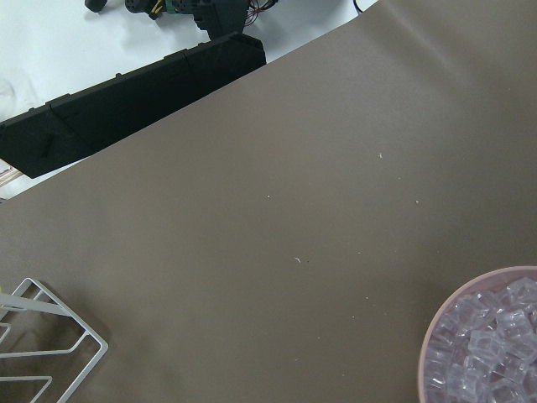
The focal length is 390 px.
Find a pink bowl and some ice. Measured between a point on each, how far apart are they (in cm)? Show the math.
Pink bowl: at (495, 280), depth ≈ 33.6 cm
Ice: at (513, 323), depth ≈ 34.6 cm
Difference across the image ≈ 4.6 cm
Depth difference = 34.6 − 33.6 = 1.0 cm
Straight-line distance = √(difference across the image² + depth difference²) = √(4.6² + 1.0²) = 4.7 cm
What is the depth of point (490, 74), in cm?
50.7
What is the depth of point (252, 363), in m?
0.41
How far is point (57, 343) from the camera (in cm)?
43.5
